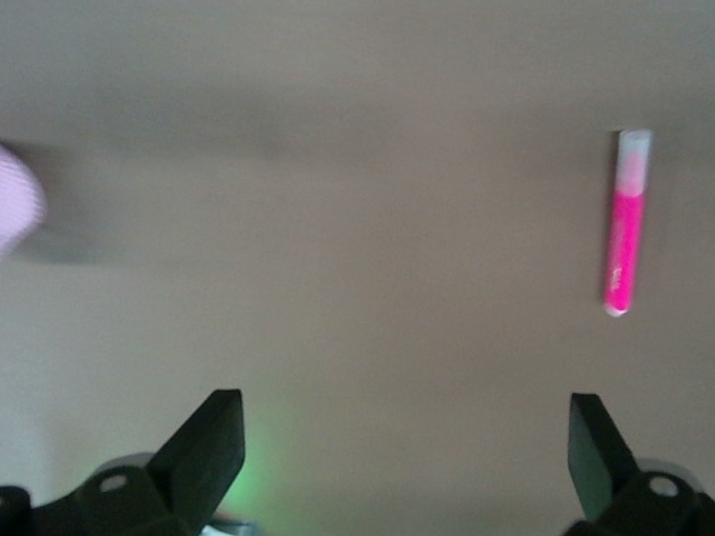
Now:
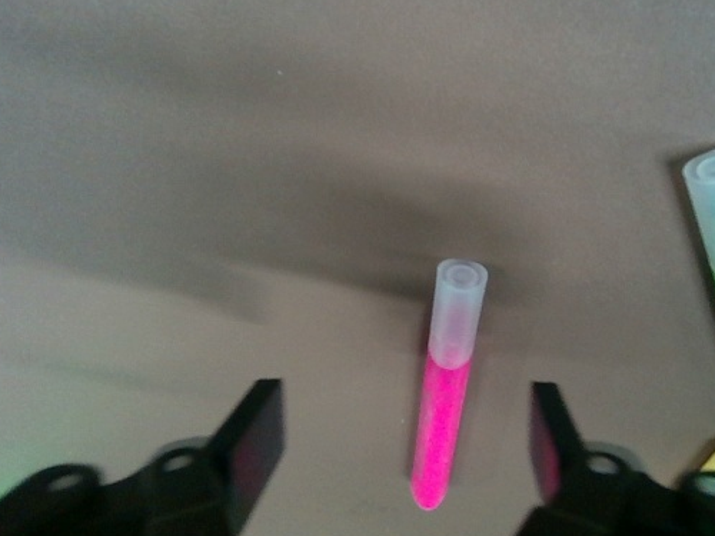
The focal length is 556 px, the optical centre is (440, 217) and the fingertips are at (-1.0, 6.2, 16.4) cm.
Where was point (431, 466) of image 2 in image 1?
[621, 276]
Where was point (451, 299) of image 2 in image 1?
[630, 148]
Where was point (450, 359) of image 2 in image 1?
[631, 190]
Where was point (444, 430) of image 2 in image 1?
[629, 244]
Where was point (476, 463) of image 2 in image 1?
[648, 269]
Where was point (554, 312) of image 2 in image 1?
[688, 149]
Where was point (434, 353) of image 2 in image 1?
[621, 190]
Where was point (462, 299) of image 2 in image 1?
[636, 147]
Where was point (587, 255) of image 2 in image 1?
[703, 110]
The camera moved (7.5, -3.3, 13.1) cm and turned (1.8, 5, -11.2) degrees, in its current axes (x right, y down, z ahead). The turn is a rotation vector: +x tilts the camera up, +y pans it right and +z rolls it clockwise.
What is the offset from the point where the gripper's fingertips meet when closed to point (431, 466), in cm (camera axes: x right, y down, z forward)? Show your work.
In image 1: (621, 276)
Lens distortion: small
Corrected for the turn = (621, 276) rotated by (-1.8, -5, 11.2) degrees = (554, 321)
Parallax in y = 321 - 466 = -145 px
Pixels from centre = 321 - 217 = 104 px
Depth = (focal length × move down - pixels from centre × move ahead) / parallax = (556 × (-3.3) - 104 × 13.1) / (-145) = (-1834.8 - 1362.4) / (-145) = -3197.2 / (-145) = 22.0 cm
Right of the camera = (x - centre x) × depth / focal length = (431 - 440) × 22.0 / 556 = -0.4 cm
Down from the camera = (y - centre y) × depth / focal length = (466 - 217) × 22.0 / 556 = 9.9 cm
Offset = (right, down, depth) - fingertips = (-0.4, 9.9, 22.0) - (-1.0, 6.2, 16.4) = (0.6, 3.7, 5.6) cm
Would the fingertips close on that exact spot? no
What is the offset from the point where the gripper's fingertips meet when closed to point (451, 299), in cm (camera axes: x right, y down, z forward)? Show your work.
In image 1: (630, 148)
Lens distortion: small
Corrected for the turn = (630, 148) rotated by (-1.8, -5, 11.2) degrees = (585, 200)
Parallax in x = 585 - 451 = 134 px
Pixels from centre = 585 - 440 = 145 px
Depth = (focal length × move right - pixels from centre × move ahead) / parallax = (556 × 7.5 - 145 × 13.1) / 134 = (4170 - 1899.5) / 134 = 2270.5 / 134 = 16.9 cm
Right of the camera = (x - centre x) × depth / focal length = (451 - 440) × 16.9 / 556 = 0.3 cm
Down from the camera = (y - centre y) × depth / focal length = (299 - 217) × 16.9 / 556 = 2.5 cm
Offset = (right, down, depth) - fingertips = (0.3, 2.5, 16.9) - (-1.0, 6.2, 16.4) = (1.3, -3.7, 0.5) cm
Would the fingertips close on that exact spot? no
